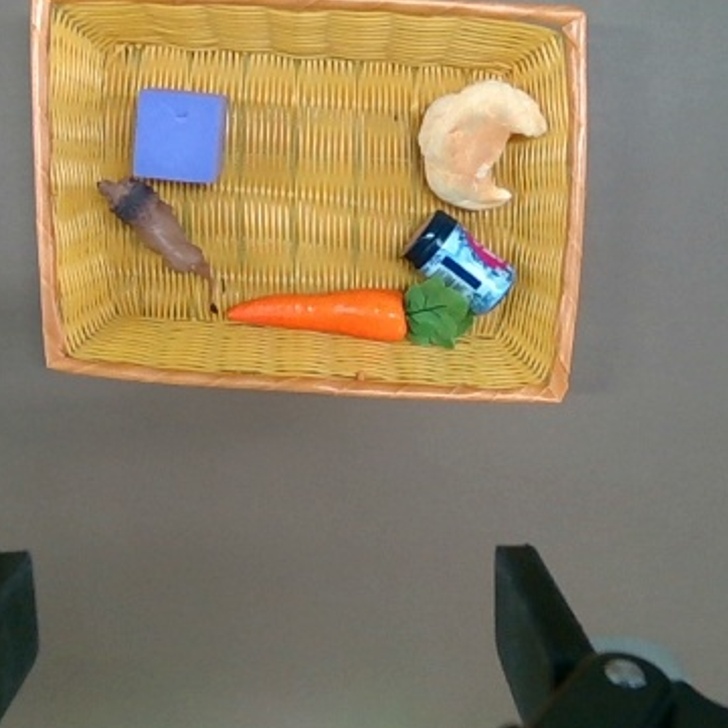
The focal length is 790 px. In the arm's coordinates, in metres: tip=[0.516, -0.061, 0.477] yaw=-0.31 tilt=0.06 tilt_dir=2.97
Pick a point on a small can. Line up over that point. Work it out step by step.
Small can: pixel (443, 249)
Going straight down, the gripper lands at: (334, 275)
Offset right in the picture: about 0.084 m
Offset up in the picture: about 0.024 m
Picture right, in the arm's axes = (cos(yaw), sin(yaw)) = (cos(-0.31), sin(-0.31)) = (0.952, -0.305)
Picture up, in the arm's axes = (-sin(yaw), cos(yaw)) = (0.305, 0.952)
Move = offset right * picture right + offset up * picture up = 0.084 * (0.952, -0.305) + 0.024 * (0.305, 0.952) = (0.087, -0.003) m
Goal = tip + move = (0.516, -0.061) + (0.087, -0.003) = (0.603, -0.064) m
Length of the move = sqrt(0.087^2 + (-0.003)^2) = 0.087 m
Already lined up (within 0.02 m)? 0.087 >= 0.02, so no
